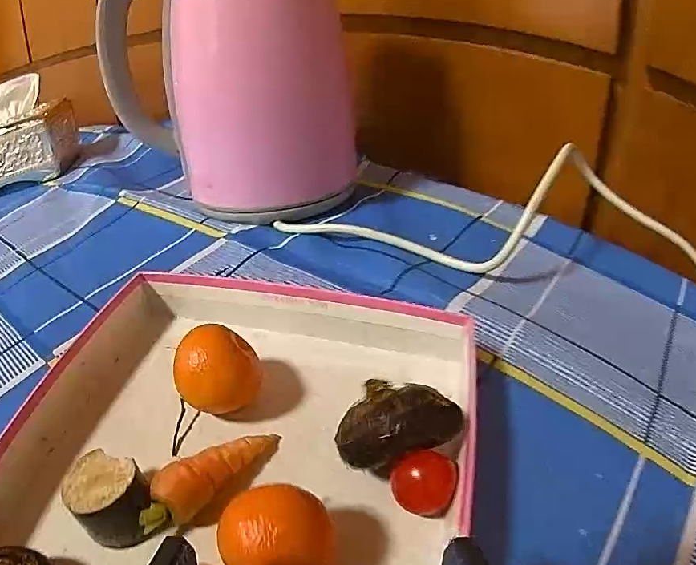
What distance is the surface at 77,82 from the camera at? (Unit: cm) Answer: 81.9 centimeters
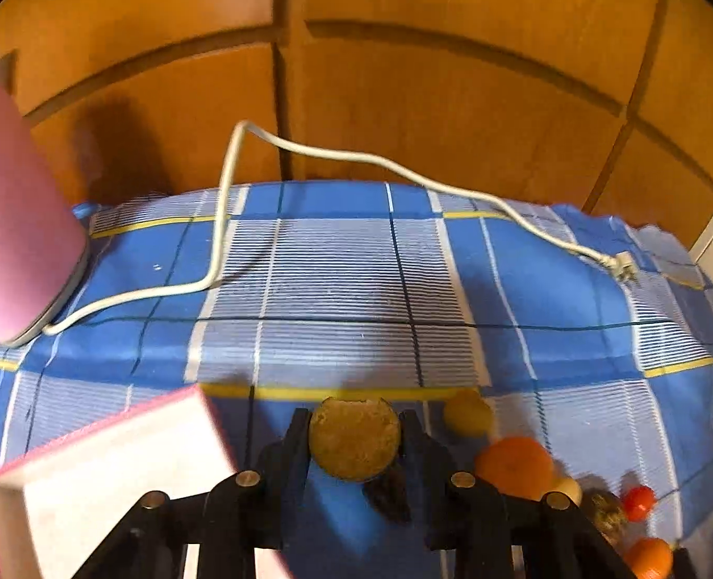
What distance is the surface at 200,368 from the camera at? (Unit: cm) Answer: 16.7 centimeters
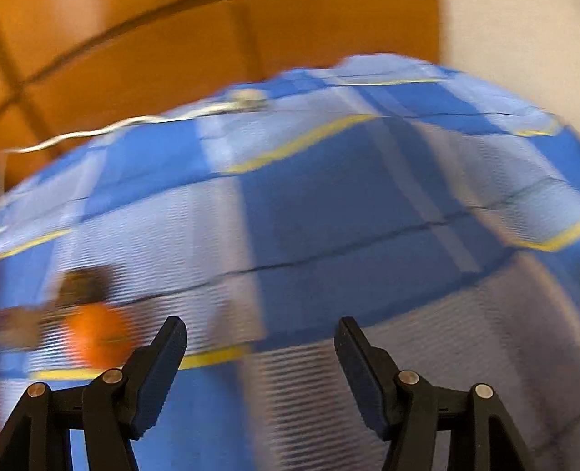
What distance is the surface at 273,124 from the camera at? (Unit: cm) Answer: 23.7 centimeters
